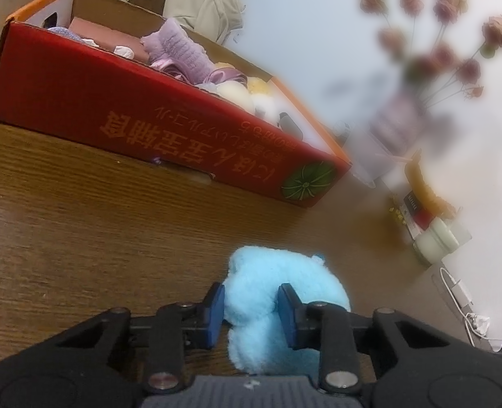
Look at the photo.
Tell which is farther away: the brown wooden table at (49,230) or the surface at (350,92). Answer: The surface at (350,92) is the more distant one.
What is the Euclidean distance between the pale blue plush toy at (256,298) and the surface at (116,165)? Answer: My estimate is 13.3 centimetres.
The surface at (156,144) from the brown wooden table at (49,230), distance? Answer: Around 10.3 centimetres.
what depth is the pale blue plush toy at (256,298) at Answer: Around 14.6 centimetres.
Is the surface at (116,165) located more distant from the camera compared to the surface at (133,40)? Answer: No
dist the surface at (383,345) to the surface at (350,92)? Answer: Approximately 107.0 centimetres.
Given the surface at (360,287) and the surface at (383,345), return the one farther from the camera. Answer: the surface at (360,287)
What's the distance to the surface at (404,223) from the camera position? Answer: 61.3 centimetres, roughly.
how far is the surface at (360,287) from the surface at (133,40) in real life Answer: Just about 37.9 centimetres.
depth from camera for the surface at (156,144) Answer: The surface at (156,144) sits about 21.2 centimetres away.
